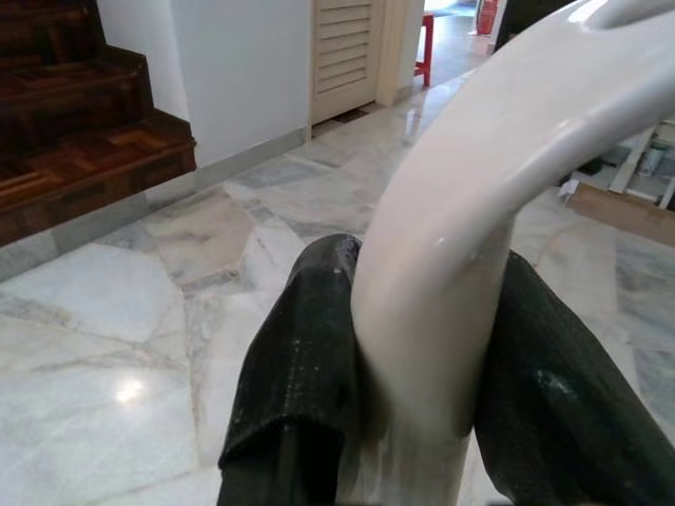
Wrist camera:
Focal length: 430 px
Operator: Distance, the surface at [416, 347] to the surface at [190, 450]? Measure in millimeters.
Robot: Somewhere around 847 mm.
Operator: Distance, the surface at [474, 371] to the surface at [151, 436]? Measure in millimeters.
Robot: Somewhere around 878 mm.
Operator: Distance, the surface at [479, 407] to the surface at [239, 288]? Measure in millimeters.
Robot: Somewhere around 1074 mm.
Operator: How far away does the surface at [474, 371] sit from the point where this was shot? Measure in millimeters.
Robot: It's roughly 64 mm from the lens.
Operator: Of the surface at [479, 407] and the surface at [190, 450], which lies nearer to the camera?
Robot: The surface at [479, 407], it seems.
